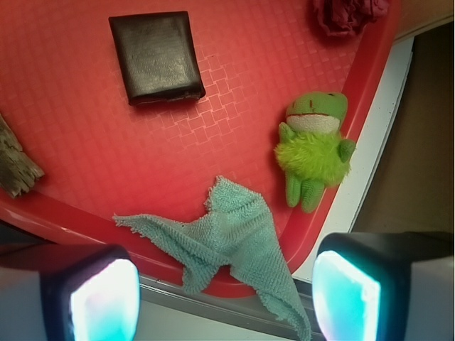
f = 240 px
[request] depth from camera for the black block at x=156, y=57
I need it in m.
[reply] It's about 0.125m away.
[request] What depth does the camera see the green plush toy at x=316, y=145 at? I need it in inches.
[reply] About 5.8in.
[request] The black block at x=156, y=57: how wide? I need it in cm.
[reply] 4.2cm
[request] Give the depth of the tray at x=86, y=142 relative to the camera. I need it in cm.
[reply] Close to 14.6cm.
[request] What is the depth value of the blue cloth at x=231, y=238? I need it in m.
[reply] The camera is 0.155m from the blue cloth at x=231, y=238.
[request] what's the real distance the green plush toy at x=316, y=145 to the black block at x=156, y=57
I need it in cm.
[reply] It comes to 10.9cm.
